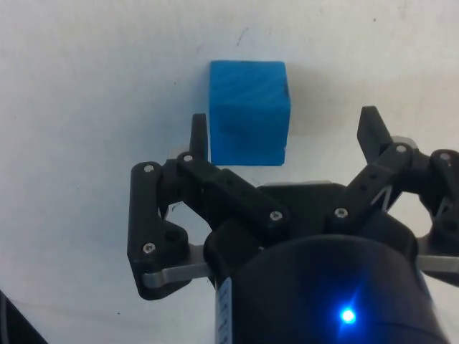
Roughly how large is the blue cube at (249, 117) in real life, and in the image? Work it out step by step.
True size ≈ 6.8 cm
Opposite edges: (249, 61), (249, 165)
Size in pixels = 165 - 61 = 104 px
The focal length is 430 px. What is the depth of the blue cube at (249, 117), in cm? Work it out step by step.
Depth = focal length · true size / size in pixels = 430 · 6.8 / 104 = 28.1 cm
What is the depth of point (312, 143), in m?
0.339
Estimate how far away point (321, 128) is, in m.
0.329
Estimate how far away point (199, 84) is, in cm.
30.3
